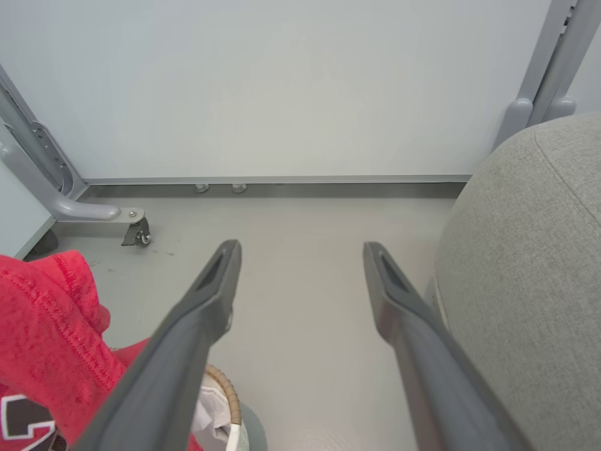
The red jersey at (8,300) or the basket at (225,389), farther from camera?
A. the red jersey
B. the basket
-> B
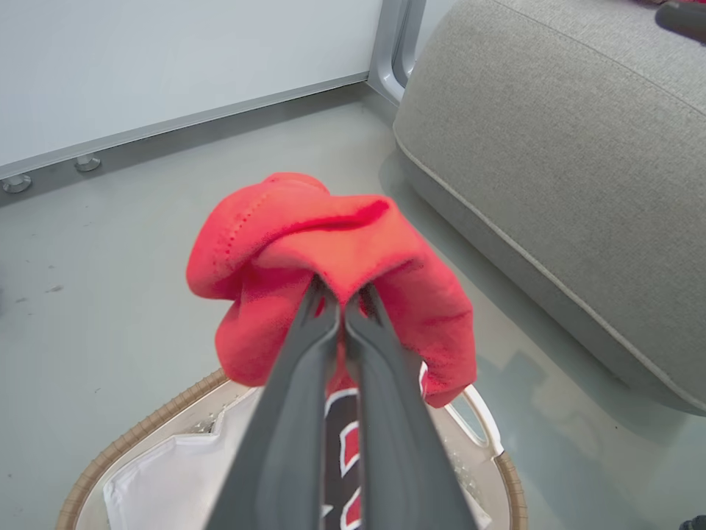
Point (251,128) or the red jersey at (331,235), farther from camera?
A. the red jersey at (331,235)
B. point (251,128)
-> B
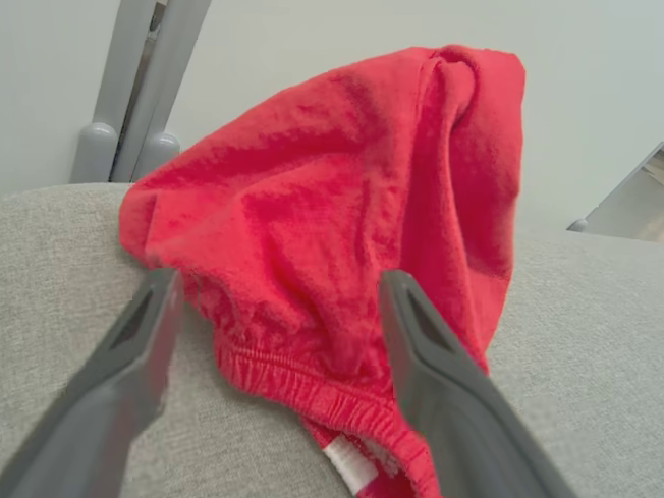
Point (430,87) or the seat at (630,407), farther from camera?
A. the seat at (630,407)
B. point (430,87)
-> A
